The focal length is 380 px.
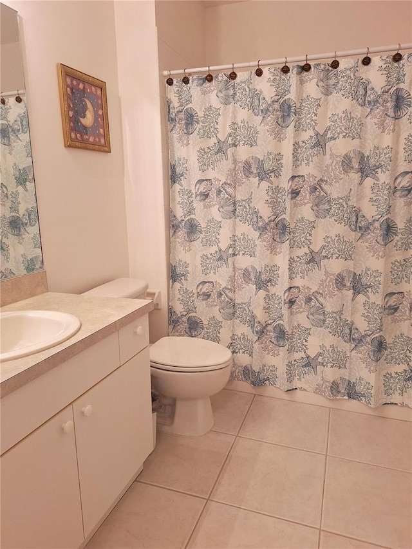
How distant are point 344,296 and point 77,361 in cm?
145

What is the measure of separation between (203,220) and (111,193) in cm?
56

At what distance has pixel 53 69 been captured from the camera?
1708mm

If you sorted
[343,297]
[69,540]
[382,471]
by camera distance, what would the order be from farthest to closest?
[343,297] → [382,471] → [69,540]

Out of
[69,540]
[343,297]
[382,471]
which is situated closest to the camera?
[69,540]

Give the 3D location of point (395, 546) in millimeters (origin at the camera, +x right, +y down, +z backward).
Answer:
(678, 974, -1366)

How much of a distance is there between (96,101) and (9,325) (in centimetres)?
127

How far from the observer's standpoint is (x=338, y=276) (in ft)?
6.74

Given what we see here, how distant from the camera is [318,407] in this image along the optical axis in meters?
2.24

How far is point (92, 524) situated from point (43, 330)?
2.27 feet

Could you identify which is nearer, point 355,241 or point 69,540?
point 69,540

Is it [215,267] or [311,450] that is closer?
[311,450]

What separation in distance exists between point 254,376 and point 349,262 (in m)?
0.88

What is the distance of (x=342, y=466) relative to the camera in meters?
1.76

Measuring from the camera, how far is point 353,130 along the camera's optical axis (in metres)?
1.90

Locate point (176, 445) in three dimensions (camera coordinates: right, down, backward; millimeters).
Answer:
(-152, 867, -1934)

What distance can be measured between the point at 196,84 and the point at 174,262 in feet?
3.34

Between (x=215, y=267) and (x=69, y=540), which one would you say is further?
(x=215, y=267)

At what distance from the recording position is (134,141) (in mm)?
2246

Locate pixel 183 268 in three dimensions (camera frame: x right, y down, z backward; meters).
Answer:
(-0.14, -0.04, -2.35)

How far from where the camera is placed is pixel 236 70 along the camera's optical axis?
8.01ft

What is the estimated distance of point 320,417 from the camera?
7.04 feet

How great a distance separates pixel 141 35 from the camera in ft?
6.93
